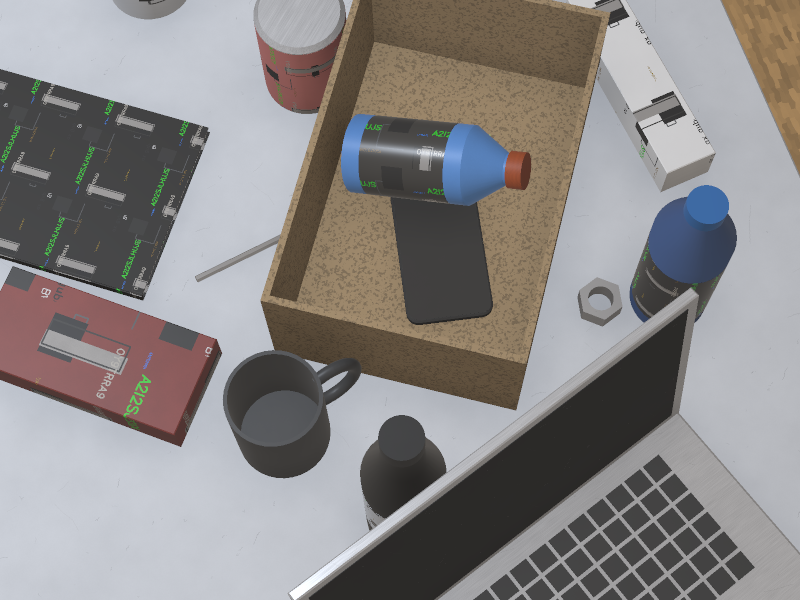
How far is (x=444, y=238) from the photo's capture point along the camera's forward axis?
1.241m

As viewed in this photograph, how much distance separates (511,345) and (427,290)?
0.081 meters

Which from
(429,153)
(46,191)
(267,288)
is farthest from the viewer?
(46,191)

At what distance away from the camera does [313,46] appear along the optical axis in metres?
1.194

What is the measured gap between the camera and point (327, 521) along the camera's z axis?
117.2 cm

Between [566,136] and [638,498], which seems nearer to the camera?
[638,498]

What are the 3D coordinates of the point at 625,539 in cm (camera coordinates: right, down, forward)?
(17.2, 18.3, 115.2)

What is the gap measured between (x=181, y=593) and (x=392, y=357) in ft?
0.794

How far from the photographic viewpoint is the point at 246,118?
1294mm

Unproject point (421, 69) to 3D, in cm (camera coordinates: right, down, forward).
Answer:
(1.9, -19.9, 130.5)

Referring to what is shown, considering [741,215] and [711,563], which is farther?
[741,215]

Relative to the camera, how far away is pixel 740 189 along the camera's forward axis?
4.151 ft

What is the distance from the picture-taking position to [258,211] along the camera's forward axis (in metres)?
1.264

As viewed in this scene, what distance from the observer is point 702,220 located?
105.7cm

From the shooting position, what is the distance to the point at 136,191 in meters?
1.261

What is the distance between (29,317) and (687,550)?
0.544m

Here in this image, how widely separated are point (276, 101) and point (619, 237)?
314 millimetres
